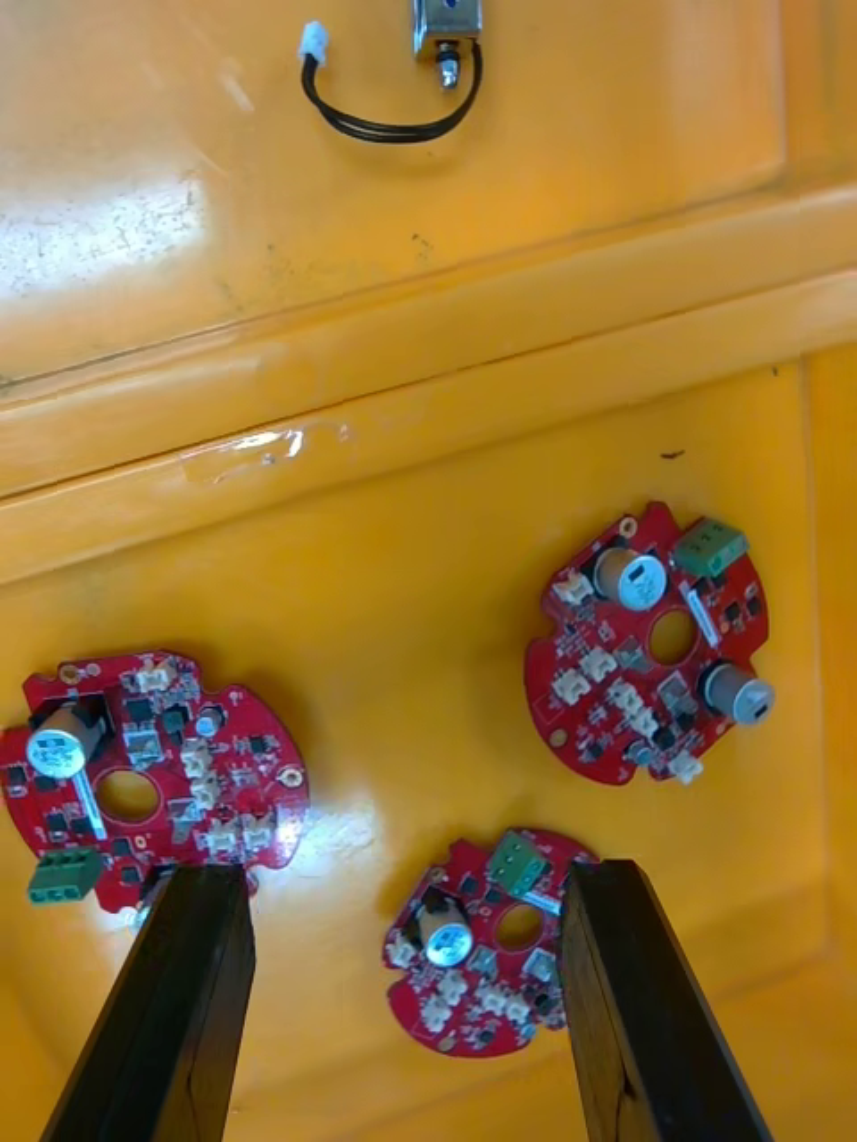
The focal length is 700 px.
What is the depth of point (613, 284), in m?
0.134
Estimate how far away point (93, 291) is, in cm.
17.6
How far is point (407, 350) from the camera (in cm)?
13.1
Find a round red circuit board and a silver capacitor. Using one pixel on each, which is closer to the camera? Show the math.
Round red circuit board: pixel (732, 612), depth ~ 23.2 cm
Silver capacitor: pixel (632, 580), depth ~ 19.8 cm
Depths: 19.8 < 23.2
Answer: silver capacitor
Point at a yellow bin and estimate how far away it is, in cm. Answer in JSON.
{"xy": [236, 379], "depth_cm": 12.7}
